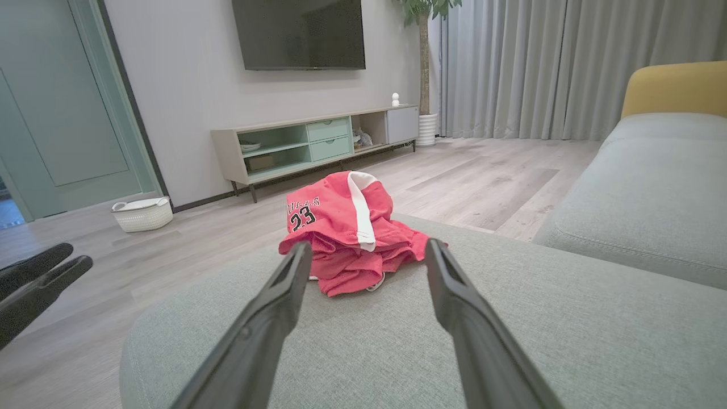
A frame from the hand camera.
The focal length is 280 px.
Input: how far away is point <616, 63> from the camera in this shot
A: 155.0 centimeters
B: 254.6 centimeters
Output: B
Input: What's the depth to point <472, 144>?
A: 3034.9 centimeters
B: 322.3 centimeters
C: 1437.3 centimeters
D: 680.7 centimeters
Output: B
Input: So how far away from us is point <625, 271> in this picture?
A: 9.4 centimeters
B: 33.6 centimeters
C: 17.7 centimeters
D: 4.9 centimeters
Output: B
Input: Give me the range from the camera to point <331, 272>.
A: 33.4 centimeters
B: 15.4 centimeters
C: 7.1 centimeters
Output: A
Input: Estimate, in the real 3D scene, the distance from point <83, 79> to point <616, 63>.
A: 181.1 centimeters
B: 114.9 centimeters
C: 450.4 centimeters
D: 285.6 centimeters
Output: C
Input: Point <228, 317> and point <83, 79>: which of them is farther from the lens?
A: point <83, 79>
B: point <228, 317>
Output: A
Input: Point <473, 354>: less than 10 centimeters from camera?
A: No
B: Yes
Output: B
